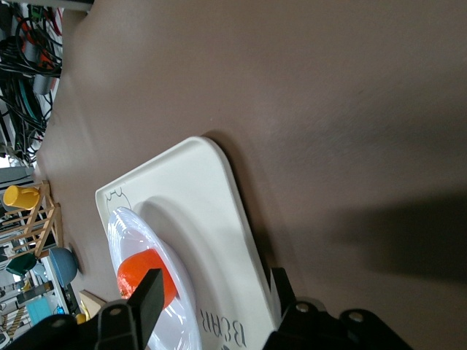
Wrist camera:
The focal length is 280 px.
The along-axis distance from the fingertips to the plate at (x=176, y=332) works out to 18.6 centimeters.
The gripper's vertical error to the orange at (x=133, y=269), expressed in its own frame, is 6.3 centimeters down.
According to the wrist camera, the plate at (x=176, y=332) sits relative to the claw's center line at 16.8 centimeters down.
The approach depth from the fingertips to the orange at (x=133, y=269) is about 14.7 centimeters.
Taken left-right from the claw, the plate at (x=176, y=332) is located 6.5 centimeters left.
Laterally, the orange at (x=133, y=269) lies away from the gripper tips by 10.2 centimeters left.
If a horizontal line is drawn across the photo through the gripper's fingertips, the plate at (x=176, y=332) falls below it.
